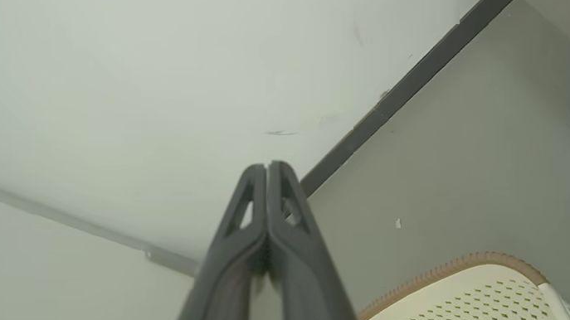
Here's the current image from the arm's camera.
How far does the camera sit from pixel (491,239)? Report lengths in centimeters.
That's 56.5 centimeters.
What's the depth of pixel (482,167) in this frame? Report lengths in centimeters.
About 62.1 centimeters.
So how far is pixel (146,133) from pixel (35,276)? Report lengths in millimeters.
386 millimeters
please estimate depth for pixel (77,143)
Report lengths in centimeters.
About 81.3 centimeters.
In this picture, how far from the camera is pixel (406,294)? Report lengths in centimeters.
Around 45.3 centimeters.
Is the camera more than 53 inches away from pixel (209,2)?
no
